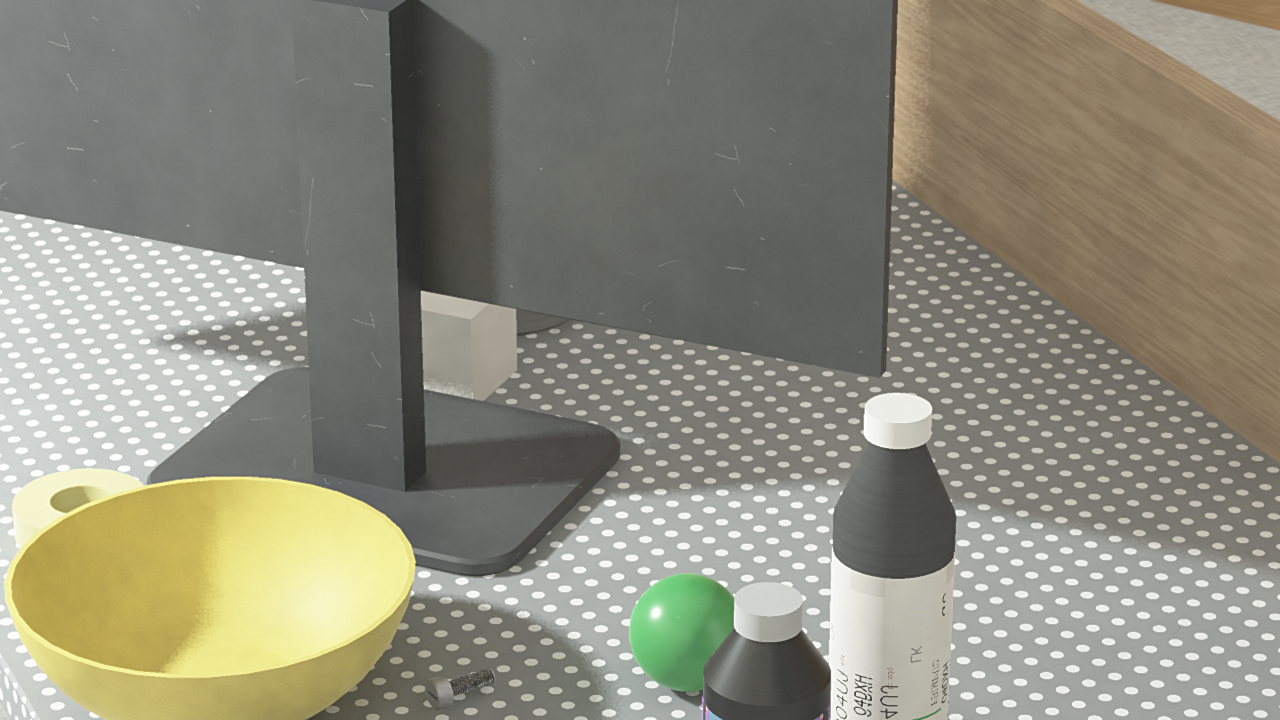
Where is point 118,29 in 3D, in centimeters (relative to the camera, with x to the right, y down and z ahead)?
(-27.5, -17.4, 186.0)

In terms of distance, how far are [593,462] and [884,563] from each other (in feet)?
1.13

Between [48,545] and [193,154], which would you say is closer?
[48,545]

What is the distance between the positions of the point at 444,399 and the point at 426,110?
22.6cm

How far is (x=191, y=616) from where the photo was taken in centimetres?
175.3

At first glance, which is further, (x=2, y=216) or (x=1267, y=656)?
(x=2, y=216)

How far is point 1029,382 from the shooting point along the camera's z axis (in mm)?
2012

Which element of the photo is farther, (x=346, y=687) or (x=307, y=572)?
(x=307, y=572)

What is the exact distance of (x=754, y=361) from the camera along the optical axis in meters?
2.04

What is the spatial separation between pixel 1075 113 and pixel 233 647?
24.38 inches

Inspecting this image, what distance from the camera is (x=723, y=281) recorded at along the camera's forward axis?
1769 millimetres

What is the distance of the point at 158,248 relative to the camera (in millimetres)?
2182

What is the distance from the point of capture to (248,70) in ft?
6.03

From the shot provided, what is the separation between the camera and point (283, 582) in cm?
175.9

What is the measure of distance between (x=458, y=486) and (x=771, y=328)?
8.37 inches

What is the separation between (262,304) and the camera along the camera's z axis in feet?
6.92

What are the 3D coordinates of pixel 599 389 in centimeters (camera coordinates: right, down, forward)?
(-2.3, 1.7, 200.5)

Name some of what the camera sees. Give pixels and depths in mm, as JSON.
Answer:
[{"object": "bolt", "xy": [447, 689], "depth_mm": 1688}, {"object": "monitor", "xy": [473, 196], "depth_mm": 1810}]
